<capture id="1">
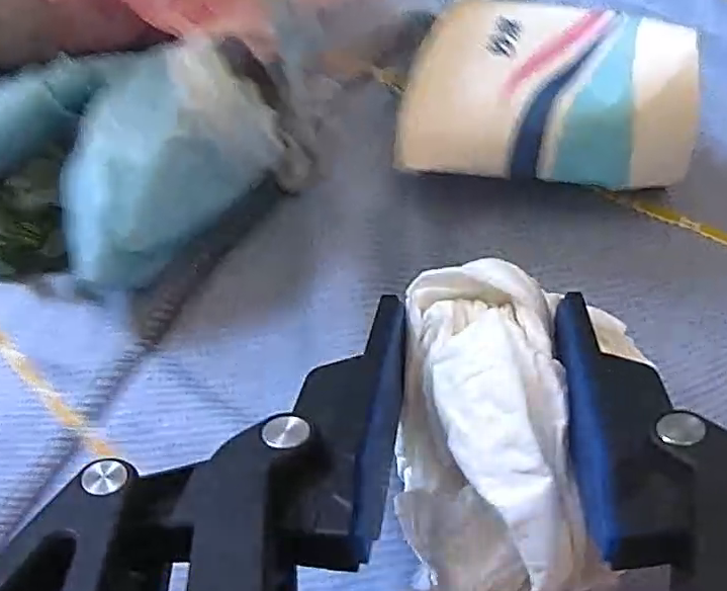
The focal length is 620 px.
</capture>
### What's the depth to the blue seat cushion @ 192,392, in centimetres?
The camera is separated from the blue seat cushion @ 192,392 by 16.5 cm.

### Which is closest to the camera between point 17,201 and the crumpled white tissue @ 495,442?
Point 17,201 and the crumpled white tissue @ 495,442 differ in depth, and the closer of them is the crumpled white tissue @ 495,442.

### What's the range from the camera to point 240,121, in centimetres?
Judging by eye, point 240,121 is 15.7 cm from the camera.

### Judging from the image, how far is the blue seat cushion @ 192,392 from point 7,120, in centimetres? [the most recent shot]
A string stretched from the blue seat cushion @ 192,392 to point 7,120 would measure 11.6 cm.

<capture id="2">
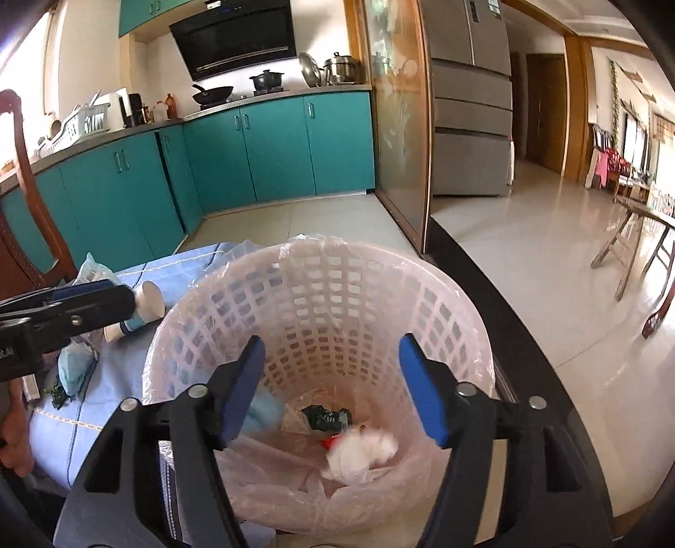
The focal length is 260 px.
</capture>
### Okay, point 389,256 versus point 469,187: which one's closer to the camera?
Of point 389,256 and point 469,187, the camera is closer to point 389,256.

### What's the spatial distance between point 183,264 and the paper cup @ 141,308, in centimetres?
The distance from point 183,264 to the paper cup @ 141,308 is 15.1 cm.

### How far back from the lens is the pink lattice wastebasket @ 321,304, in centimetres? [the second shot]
Relative to the camera, the pink lattice wastebasket @ 321,304 sits at a depth of 31.9 cm.

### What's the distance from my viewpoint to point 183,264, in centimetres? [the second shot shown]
The camera is separated from point 183,264 by 38.7 cm.

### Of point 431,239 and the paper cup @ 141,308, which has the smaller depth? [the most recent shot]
Weighing point 431,239 against the paper cup @ 141,308 for camera distance, the nearer is the paper cup @ 141,308.

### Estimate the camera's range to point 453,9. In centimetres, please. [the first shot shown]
The camera is separated from point 453,9 by 19.4 cm.

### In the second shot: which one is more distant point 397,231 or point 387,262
As for point 397,231 and point 387,262, the farther away is point 397,231.

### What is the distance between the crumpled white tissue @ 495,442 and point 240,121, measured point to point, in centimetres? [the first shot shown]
The crumpled white tissue @ 495,442 and point 240,121 are 10.5 cm apart.

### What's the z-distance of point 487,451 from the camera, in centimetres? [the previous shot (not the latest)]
Judging by eye, point 487,451 is 9.8 cm from the camera.

